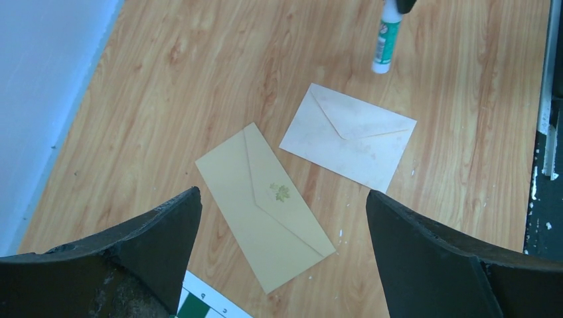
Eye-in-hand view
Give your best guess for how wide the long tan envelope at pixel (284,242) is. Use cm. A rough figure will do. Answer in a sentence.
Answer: A grasp on the long tan envelope at pixel (284,242) requires a jaw opening of about 11 cm.
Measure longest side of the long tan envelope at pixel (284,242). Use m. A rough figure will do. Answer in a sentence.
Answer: Physically, the long tan envelope at pixel (284,242) is about 0.22 m in length.
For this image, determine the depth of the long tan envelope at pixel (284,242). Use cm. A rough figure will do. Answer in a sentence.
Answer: The depth of the long tan envelope at pixel (284,242) is 39 cm.
